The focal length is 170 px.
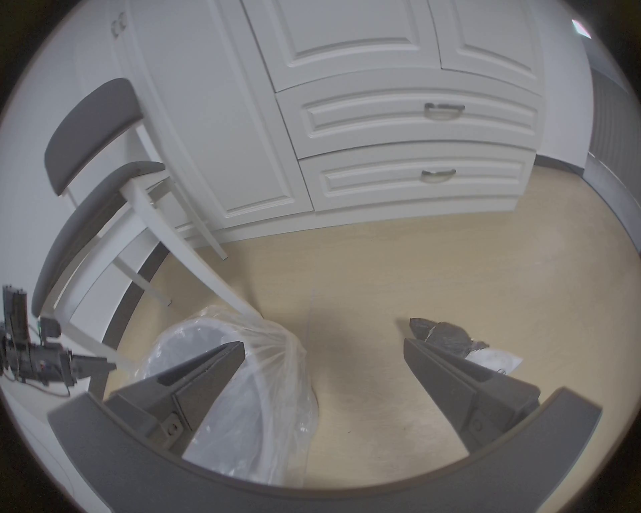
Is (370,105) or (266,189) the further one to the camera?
(266,189)

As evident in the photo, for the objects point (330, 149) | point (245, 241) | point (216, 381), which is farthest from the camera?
point (245, 241)

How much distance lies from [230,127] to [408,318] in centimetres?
66.4

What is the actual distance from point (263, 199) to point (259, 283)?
0.922 feet

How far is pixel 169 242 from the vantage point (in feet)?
0.72

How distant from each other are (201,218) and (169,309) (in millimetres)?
404

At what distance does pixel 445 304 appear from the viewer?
343 mm

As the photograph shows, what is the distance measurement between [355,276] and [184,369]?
17.43 inches

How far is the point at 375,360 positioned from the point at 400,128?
21.21 inches

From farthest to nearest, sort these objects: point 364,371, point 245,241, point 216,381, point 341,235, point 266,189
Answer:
point 245,241 → point 341,235 → point 266,189 → point 364,371 → point 216,381

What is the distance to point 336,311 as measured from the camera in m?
0.41

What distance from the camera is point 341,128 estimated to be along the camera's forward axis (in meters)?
0.37

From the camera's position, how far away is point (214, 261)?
682mm

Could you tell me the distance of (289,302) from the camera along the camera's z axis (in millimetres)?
463

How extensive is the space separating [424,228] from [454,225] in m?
0.11

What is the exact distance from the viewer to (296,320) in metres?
0.42

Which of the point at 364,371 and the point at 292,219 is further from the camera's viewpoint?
the point at 292,219

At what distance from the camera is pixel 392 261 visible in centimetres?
46.6

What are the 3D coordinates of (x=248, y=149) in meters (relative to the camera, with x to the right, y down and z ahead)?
(-0.204, -0.304, 0.424)

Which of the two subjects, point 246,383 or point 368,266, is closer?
point 246,383

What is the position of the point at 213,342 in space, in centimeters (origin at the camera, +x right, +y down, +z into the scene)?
(-12.9, 10.4, 17.6)

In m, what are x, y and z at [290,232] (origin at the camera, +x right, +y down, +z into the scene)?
(-0.115, -0.094, 0.672)

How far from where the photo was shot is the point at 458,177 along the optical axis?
0.41m
